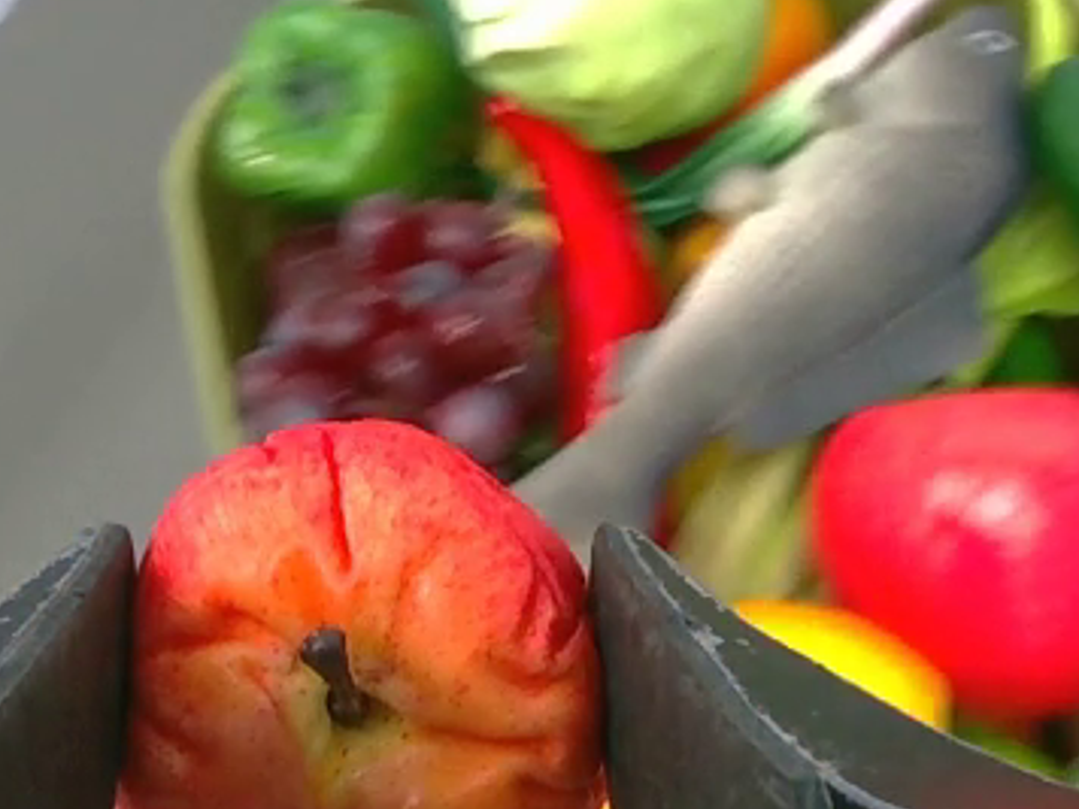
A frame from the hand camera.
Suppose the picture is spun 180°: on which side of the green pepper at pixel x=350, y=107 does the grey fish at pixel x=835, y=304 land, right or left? left
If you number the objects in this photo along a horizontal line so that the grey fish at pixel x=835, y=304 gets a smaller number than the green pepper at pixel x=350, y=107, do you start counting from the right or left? right
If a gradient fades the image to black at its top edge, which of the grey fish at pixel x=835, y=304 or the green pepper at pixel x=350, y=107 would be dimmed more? the green pepper
